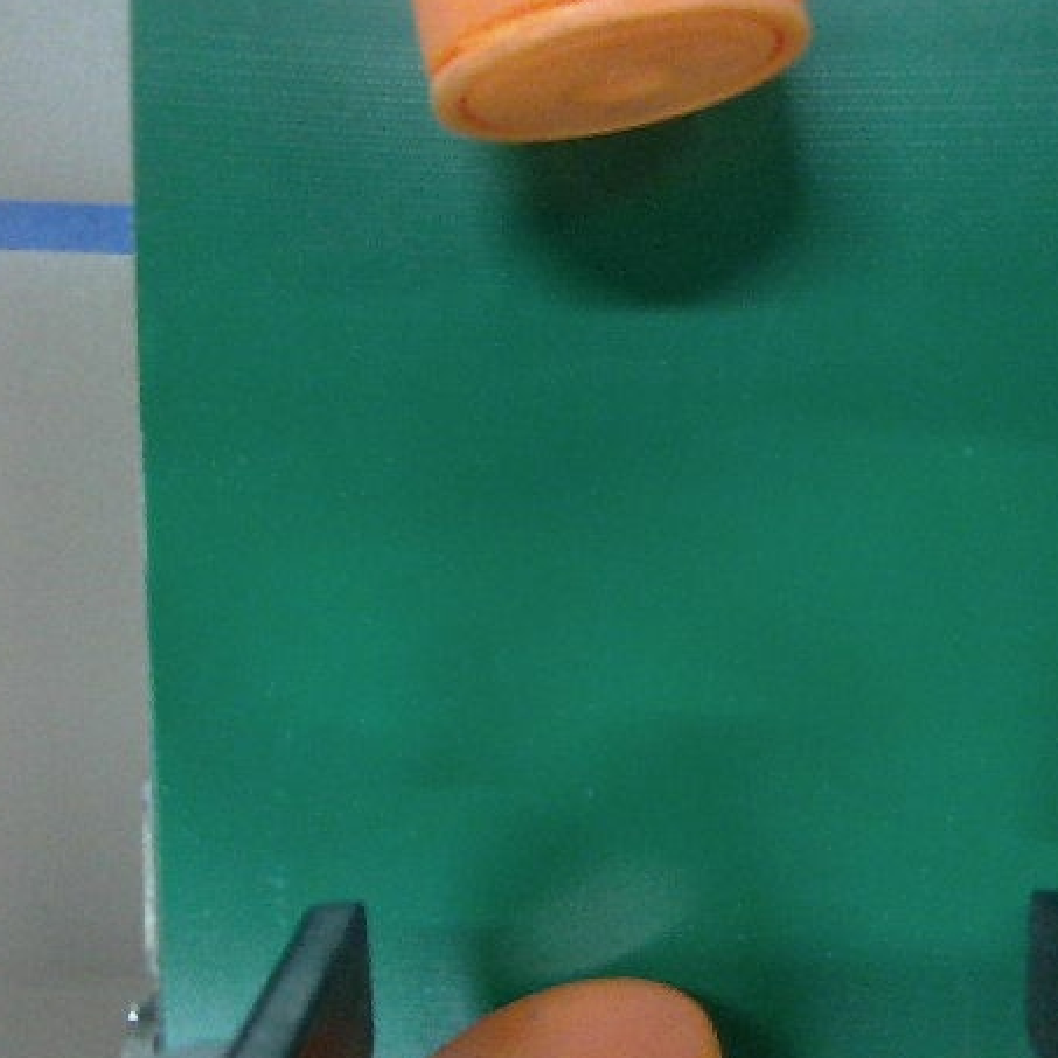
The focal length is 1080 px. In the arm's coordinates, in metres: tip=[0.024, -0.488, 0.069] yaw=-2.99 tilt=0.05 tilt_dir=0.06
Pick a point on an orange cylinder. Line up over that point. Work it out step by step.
Orange cylinder: at (538, 54)
Spot straight below the gripper: (693, 921)
Offset right in the image ~ -0.016 m
Offset up in the image ~ 0.115 m
Image right, in the arm's axes = (cos(yaw), sin(yaw)) = (cos(-2.99), sin(-2.99)) = (-0.989, -0.151)
Image up, in the arm's axes = (-sin(yaw), cos(yaw)) = (0.151, -0.989)
Move = offset right * image right + offset up * image up = -0.016 * (-0.989, -0.151) + 0.115 * (0.151, -0.989) = (0.033, -0.111) m
New position = tip + move = (0.024, -0.488) + (0.033, -0.111) = (0.057, -0.599) m
Distance to move = sqrt(0.033**2 + (-0.111)**2) = 0.116 m
Already lined up (within 0.02 m)? 0.116 >= 0.02, so no
